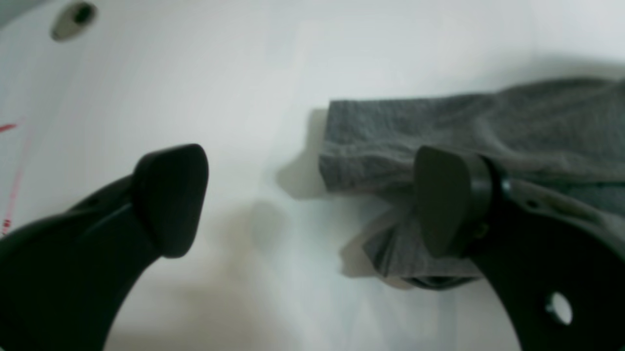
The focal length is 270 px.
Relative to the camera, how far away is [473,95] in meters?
0.219

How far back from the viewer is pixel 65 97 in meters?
0.287

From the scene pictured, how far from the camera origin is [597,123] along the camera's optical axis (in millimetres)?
178

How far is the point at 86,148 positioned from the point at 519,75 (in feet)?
1.317

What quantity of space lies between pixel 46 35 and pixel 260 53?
31.5 cm

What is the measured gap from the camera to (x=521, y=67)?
22.5cm

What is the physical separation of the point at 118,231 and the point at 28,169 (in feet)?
1.002

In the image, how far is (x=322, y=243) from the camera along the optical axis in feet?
0.627

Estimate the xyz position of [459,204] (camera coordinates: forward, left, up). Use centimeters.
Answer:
(7.1, -3.8, -0.7)

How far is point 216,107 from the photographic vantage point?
25.3cm

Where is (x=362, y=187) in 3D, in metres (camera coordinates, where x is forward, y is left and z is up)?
(0.186, -0.031, -0.006)

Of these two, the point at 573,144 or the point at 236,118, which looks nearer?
the point at 573,144

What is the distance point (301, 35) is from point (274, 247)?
217 millimetres

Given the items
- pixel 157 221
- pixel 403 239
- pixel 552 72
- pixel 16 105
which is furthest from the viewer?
pixel 16 105

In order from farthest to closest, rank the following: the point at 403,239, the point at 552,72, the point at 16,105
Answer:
the point at 16,105
the point at 552,72
the point at 403,239

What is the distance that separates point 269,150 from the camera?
227 mm

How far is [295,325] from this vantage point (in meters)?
0.173

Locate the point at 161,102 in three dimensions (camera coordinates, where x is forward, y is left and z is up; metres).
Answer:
(0.265, 0.156, 0.077)

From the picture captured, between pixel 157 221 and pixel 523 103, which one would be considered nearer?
pixel 157 221

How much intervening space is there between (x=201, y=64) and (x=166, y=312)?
0.234m

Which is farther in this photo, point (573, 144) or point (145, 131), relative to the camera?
point (145, 131)

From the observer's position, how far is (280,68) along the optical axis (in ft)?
0.858

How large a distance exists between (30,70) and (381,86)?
420mm
